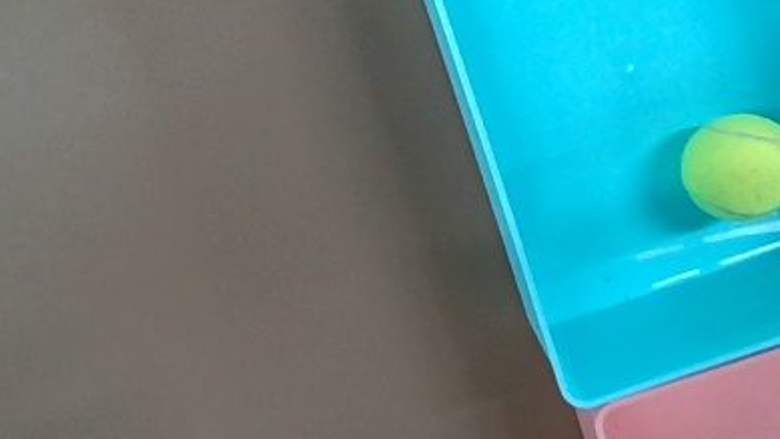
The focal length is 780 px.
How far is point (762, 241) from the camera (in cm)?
52.6
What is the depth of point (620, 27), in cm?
50.4
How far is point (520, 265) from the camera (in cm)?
44.0
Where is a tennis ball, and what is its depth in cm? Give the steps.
Location: (740, 163)
Edges: (741, 115), (741, 219)
Size in pixels = 219 - 115 = 104 px
Real size ≈ 6.5 cm
Depth = focal length × real size / size in pixels = 780 × 6.5 / 104 = 48.8 cm
